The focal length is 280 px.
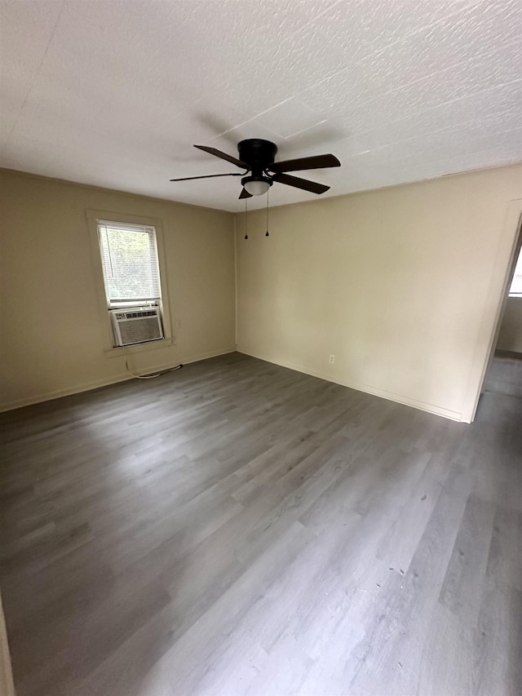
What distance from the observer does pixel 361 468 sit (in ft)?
7.23

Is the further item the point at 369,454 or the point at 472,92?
the point at 369,454

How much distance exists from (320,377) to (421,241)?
2.07 metres

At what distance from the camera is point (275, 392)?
3504mm

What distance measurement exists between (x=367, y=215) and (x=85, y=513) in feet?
12.4

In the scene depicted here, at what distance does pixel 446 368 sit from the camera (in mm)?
2902

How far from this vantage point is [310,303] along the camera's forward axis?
13.0ft

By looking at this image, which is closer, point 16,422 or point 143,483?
point 143,483

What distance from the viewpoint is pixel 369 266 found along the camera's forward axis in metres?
3.29

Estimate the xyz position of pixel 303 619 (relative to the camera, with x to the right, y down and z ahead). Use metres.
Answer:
(0.19, 1.23, 1.25)

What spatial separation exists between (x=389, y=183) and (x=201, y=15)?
2.45m

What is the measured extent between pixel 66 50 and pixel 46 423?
287 cm

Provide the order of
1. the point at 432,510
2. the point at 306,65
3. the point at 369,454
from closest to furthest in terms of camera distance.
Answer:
the point at 306,65, the point at 432,510, the point at 369,454

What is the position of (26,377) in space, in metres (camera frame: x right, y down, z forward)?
(-2.60, 0.33, 3.07)

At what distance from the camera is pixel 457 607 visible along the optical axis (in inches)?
51.7

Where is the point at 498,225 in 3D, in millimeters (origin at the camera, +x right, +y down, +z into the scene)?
(2081, -1071, 2416)

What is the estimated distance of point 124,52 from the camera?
1182mm

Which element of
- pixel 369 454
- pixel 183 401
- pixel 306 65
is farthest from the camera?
pixel 183 401

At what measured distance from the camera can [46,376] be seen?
3.21m

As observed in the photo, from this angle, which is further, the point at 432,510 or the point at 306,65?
the point at 432,510

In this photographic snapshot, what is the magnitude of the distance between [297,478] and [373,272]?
8.07 feet

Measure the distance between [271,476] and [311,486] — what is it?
0.30 meters

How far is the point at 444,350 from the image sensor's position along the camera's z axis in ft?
9.46
